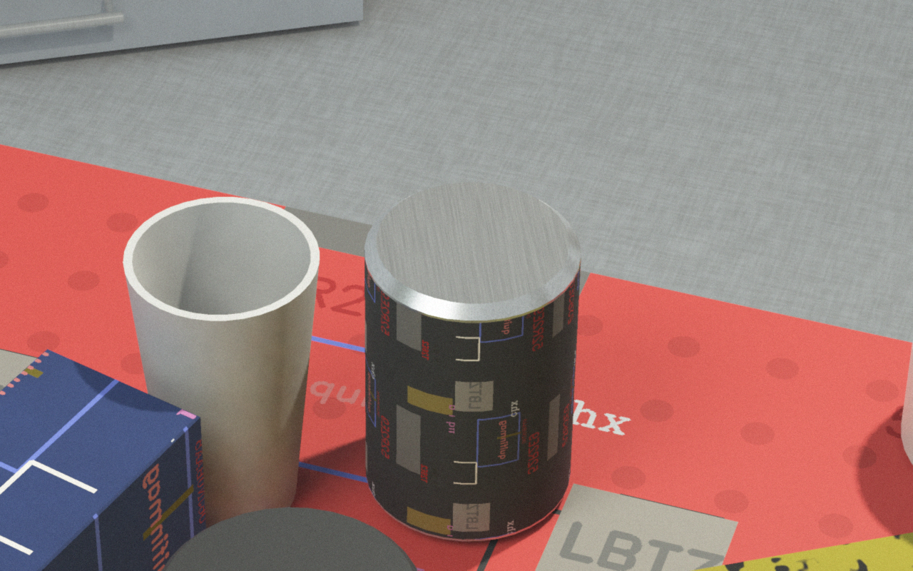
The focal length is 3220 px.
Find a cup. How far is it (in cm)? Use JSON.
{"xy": [230, 352], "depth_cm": 107.8}
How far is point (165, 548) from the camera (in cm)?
109.0
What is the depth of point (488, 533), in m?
1.135
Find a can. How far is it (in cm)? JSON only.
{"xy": [470, 360], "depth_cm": 108.2}
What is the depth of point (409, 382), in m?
1.097
